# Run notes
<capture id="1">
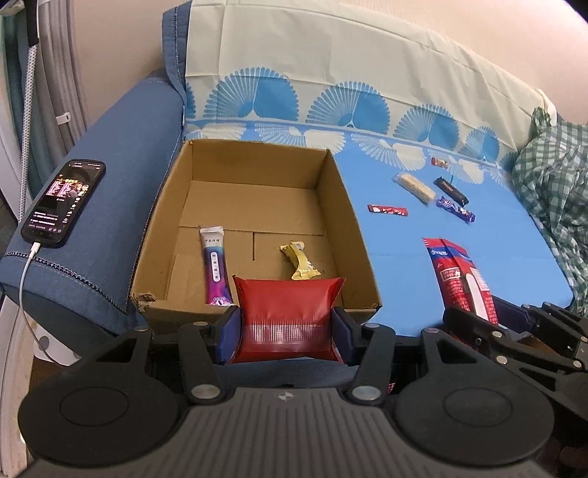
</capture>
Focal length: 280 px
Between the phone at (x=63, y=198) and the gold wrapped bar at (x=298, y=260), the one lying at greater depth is the gold wrapped bar.
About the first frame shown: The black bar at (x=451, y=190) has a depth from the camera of 70 cm.
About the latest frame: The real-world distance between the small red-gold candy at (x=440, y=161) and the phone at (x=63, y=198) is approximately 102 cm.
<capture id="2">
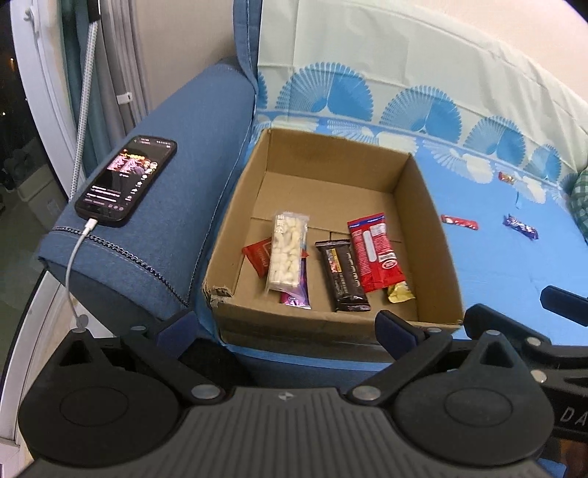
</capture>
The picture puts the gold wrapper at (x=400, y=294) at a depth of 36 cm.
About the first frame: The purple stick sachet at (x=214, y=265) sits 40 cm from the camera.
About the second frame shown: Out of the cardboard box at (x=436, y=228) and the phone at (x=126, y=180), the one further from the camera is the cardboard box.
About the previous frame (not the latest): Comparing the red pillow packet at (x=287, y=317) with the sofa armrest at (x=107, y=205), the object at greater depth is the sofa armrest.
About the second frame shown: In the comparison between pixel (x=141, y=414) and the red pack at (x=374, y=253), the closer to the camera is pixel (x=141, y=414).
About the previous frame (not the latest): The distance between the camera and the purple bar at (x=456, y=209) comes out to 64 cm.
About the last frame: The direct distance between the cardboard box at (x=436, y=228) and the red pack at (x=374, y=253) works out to 10 cm.
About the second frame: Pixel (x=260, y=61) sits 61 cm from the camera.
